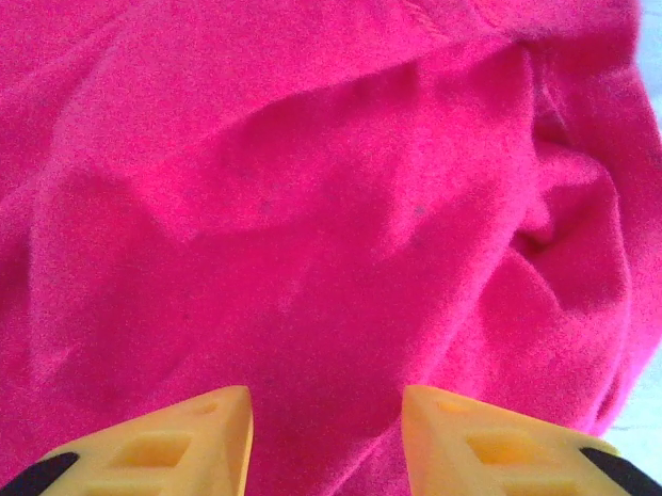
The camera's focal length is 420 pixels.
The spot at (86, 342) lies at roughly 10.2 cm from the camera.
The spot at (124, 377) is at a depth of 10.4 cm.
Looking through the camera, the spot at (443, 373) is about 10.6 cm away.
Along the camera's viewing axis, the spot at (455, 307) is 10.2 cm out.
The segment joining the spot at (76, 260) and the spot at (86, 342) has a length of 2.1 cm.
